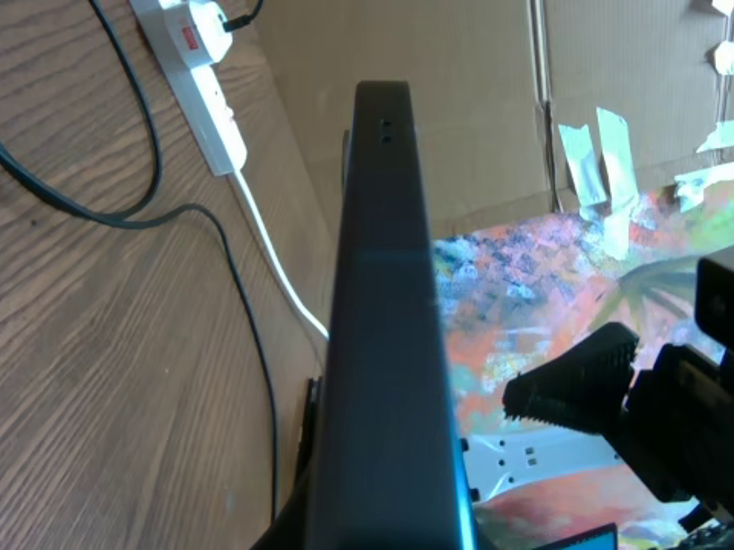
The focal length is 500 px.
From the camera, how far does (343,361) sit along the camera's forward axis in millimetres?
67

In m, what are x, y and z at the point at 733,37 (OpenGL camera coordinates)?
(0.614, 0.399, -0.801)

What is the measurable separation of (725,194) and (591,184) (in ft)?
0.881

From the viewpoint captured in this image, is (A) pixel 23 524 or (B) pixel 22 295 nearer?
(A) pixel 23 524

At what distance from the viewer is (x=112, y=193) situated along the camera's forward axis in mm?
333

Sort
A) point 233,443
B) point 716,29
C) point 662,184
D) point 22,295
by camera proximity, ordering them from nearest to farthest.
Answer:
point 22,295 → point 233,443 → point 716,29 → point 662,184

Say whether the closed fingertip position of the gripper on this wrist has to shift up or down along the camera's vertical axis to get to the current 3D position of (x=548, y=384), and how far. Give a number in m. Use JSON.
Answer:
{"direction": "down", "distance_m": 0.023}

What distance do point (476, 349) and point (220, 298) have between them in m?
0.834

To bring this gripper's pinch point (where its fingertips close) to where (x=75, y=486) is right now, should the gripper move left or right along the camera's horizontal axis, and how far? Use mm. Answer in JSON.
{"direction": "left", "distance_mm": 146}

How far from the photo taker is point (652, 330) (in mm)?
1107

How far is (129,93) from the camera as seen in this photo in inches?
14.94

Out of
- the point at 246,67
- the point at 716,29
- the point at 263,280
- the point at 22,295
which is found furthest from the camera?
the point at 716,29

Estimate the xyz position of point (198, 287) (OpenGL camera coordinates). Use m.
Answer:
(-0.139, -0.011, -0.416)

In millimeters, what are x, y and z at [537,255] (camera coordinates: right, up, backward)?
(359, 40, -1031)

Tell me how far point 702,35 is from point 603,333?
812mm

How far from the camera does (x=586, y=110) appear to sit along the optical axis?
2.858ft

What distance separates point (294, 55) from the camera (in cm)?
82.0

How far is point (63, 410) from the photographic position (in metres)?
0.251

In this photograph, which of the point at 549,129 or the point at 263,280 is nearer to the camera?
the point at 263,280

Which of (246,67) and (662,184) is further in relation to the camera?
(662,184)

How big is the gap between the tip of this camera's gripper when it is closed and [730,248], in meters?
0.202

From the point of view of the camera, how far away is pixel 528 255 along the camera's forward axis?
1.032 m

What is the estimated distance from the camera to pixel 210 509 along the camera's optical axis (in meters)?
0.355

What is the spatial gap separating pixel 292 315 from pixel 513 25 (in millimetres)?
592

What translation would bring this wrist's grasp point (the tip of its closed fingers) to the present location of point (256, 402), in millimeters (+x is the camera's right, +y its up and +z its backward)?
(-107, -87, -378)

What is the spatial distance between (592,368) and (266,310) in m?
0.375

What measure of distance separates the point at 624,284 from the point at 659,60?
455mm
